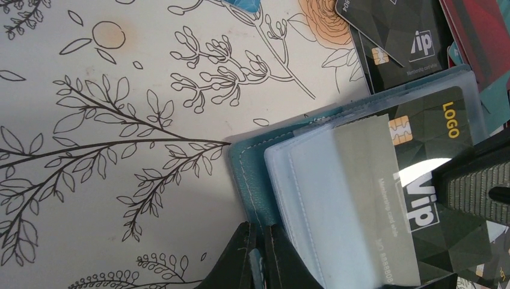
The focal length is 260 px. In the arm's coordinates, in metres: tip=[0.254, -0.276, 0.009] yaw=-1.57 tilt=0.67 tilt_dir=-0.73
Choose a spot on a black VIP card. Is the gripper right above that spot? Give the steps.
Black VIP card: pixel (387, 75)
Where the gripper would land: (261, 238)
Gap right in the picture: about 0.076 m
Gap up in the picture: about 0.070 m
Picture right, in the arm's axes = (cos(yaw), sin(yaw)) = (cos(-1.57), sin(-1.57)) = (0.001, -1.000)
Picture up, in the arm's axes = (-sin(yaw), cos(yaw)) = (1.000, 0.001)
Move = gap right * picture right + gap up * picture up = 0.076 * (0.001, -1.000) + 0.070 * (1.000, 0.001) = (0.070, -0.076) m
Goal = tip + move = (0.254, -0.276) + (0.070, -0.076) = (0.324, -0.352) m
Length of the move = sqrt(0.070^2 + (-0.076)^2) = 0.103 m
Lined up (within 0.02 m)? 0.103 >= 0.02, so no
